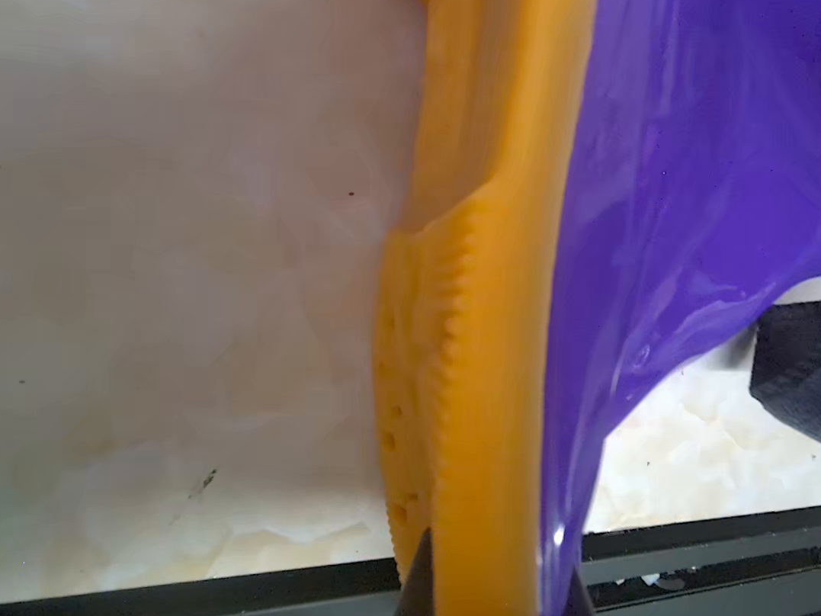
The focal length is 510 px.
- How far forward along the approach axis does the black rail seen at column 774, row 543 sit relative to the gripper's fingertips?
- 7.4 cm
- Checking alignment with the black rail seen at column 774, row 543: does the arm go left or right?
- right
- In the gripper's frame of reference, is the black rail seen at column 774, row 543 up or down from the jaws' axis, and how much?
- down: 9.6 cm
